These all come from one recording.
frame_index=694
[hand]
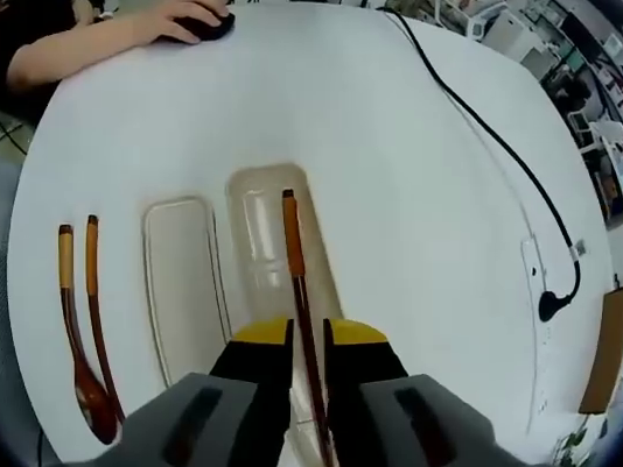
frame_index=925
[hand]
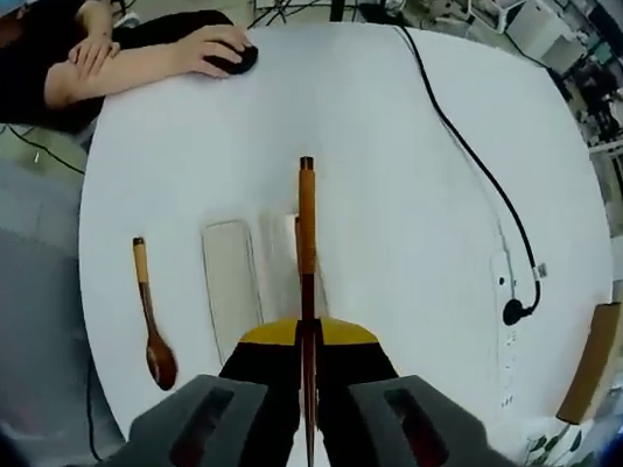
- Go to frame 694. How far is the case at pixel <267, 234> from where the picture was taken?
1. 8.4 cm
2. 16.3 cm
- 2. 16.3 cm
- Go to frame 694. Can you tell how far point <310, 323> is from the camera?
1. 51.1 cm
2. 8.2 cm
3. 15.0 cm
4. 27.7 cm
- 3. 15.0 cm
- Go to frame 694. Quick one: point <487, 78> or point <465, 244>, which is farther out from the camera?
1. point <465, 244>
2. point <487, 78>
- 2. point <487, 78>
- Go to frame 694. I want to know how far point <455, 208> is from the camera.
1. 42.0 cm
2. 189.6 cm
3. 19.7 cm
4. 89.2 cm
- 3. 19.7 cm
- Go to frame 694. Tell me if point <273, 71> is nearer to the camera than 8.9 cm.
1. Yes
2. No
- 2. No
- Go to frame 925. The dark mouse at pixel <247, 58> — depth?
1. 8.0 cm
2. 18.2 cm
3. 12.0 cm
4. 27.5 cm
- 4. 27.5 cm
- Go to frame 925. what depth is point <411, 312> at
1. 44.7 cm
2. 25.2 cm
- 2. 25.2 cm
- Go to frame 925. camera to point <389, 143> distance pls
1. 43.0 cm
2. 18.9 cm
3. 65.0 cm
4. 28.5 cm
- 4. 28.5 cm
